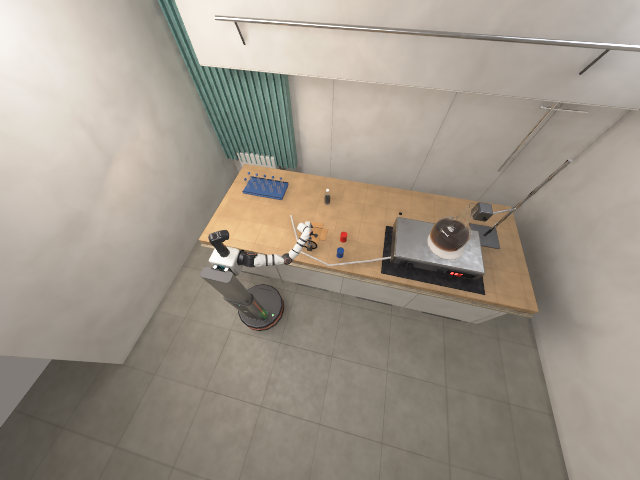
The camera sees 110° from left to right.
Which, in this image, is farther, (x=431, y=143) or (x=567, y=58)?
(x=431, y=143)

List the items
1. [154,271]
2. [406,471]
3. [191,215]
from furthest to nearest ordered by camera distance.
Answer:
[191,215], [154,271], [406,471]

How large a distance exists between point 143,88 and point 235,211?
1.366 metres

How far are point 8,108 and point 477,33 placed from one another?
2.965 meters

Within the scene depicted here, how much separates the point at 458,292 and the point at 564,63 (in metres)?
1.756

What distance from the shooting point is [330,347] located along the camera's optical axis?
2529 mm

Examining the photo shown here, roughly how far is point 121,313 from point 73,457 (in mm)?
1281

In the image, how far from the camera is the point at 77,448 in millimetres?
2104

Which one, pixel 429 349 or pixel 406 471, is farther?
pixel 429 349

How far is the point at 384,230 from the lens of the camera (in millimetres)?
2323

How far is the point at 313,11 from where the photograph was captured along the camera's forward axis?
158.4cm

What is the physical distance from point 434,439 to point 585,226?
2547 mm

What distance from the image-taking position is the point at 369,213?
2.439m

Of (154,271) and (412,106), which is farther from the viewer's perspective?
(154,271)

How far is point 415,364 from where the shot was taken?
243.5cm

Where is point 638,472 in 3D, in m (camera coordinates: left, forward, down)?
(-2.207, 1.565, 1.611)

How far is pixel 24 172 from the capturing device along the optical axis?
1.470m

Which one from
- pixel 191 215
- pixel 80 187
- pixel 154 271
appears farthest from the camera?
pixel 191 215

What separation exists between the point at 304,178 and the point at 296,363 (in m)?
2.101

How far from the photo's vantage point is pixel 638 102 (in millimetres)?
1588

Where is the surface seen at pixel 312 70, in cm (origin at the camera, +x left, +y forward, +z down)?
(6.3, 189.2, -142.0)

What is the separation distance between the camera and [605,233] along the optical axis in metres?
2.059

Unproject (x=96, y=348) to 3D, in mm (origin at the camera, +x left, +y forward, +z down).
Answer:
(2124, 2147, 1031)
